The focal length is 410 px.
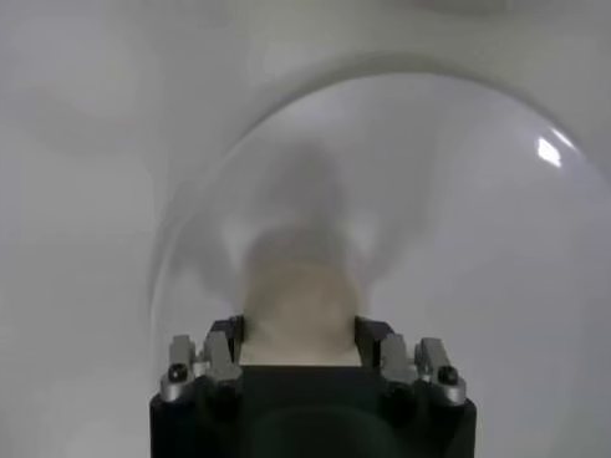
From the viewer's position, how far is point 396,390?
0.150 m

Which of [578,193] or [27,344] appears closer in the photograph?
[27,344]

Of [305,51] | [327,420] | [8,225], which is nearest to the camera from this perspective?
[327,420]

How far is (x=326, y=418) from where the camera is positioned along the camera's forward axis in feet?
0.439

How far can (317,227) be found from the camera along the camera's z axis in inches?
10.07

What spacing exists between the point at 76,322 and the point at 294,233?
139 millimetres

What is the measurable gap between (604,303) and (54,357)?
1.163 ft

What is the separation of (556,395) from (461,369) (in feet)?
0.234

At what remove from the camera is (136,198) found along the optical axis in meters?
0.241

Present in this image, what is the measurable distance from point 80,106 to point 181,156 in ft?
0.215

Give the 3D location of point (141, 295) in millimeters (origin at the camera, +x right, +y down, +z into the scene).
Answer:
(-98, 40, 240)

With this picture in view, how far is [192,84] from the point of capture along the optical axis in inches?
9.83

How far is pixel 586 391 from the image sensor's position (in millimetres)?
289

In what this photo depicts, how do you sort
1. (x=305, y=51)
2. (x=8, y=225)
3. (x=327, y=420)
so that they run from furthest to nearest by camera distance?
(x=305, y=51), (x=8, y=225), (x=327, y=420)

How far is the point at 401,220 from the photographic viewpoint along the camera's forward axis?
26.7cm

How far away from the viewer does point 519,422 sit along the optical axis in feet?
0.926

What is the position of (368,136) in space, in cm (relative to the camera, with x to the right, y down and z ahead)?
(3.9, -5.7, 25.7)

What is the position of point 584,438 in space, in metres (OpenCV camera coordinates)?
(0.190, 0.143, 0.291)

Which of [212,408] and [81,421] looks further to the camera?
[81,421]

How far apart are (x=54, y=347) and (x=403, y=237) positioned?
0.222 meters

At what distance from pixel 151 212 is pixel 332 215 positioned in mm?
111

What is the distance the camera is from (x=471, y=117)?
0.268 meters

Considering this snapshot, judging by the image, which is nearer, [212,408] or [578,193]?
[212,408]
